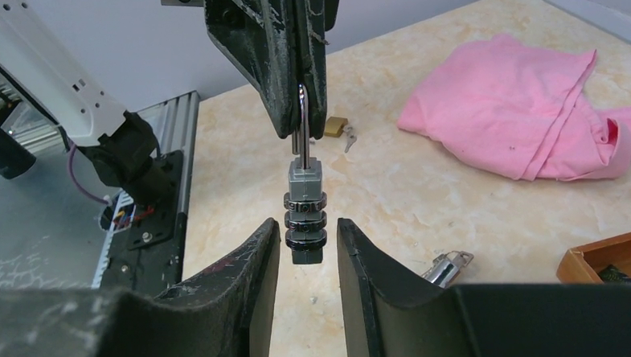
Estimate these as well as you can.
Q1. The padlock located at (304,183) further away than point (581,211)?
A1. nope

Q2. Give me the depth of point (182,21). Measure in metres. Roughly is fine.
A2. About 0.69 metres.

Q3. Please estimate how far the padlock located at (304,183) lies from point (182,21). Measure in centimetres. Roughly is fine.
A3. My estimate is 71 centimetres.

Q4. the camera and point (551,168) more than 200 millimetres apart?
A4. yep

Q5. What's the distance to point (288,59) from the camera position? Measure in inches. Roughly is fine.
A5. The depth is 4 inches.

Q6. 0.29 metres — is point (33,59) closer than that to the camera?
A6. nope

